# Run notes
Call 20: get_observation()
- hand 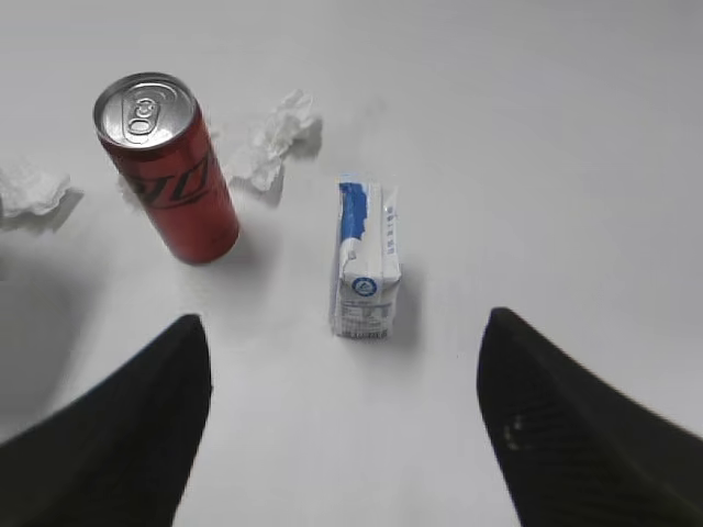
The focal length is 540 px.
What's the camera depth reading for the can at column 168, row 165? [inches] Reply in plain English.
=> The camera sees the can at column 168, row 165 at a depth of 11.3 in.
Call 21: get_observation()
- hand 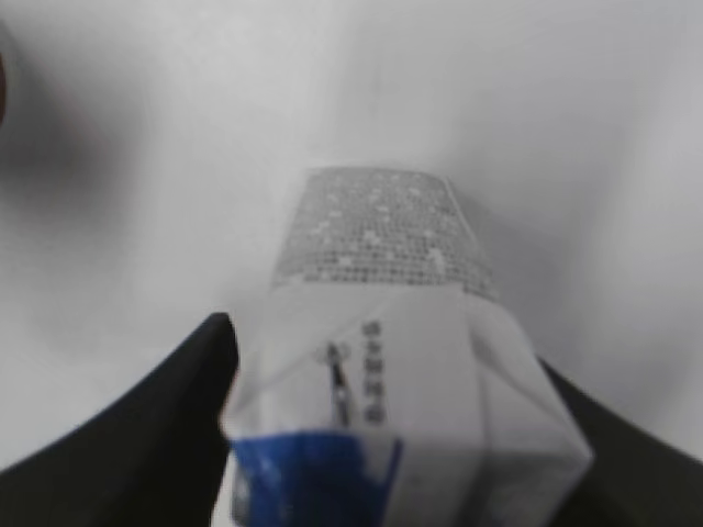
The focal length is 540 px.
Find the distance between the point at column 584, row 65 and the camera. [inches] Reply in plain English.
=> Seen from the camera, the point at column 584, row 65 lies at a depth of 5.4 in.
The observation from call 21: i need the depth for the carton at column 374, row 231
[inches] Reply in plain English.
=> Measured from the camera, the carton at column 374, row 231 is 3.3 in away.
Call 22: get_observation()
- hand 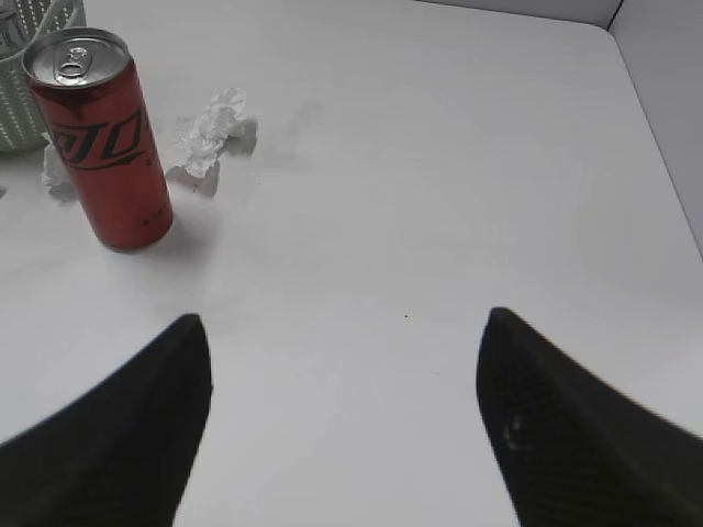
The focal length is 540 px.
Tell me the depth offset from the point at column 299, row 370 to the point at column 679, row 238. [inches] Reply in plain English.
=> Behind the point at column 299, row 370, at a greater camera distance, sits the point at column 679, row 238, by 3.8 in.
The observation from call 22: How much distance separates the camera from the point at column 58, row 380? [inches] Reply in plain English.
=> The photo places the point at column 58, row 380 at a depth of 12.4 in.
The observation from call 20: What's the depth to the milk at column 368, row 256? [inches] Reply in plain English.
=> Along the camera's viewing axis, the milk at column 368, row 256 is 11.3 in out.
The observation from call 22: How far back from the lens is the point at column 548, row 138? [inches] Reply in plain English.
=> The point at column 548, row 138 is at a depth of 19.4 in.
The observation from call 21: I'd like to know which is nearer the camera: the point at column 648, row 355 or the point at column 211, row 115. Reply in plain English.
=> Of the point at column 648, row 355 and the point at column 211, row 115, the lower depth value goes to the point at column 211, row 115.
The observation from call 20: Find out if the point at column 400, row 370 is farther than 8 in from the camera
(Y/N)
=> Y.
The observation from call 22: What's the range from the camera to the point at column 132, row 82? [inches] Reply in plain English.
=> The camera is separated from the point at column 132, row 82 by 11.5 in.
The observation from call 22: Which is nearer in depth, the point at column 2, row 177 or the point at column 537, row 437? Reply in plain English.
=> In the comparison between the point at column 2, row 177 and the point at column 537, row 437, the closer to the camera is the point at column 537, row 437.
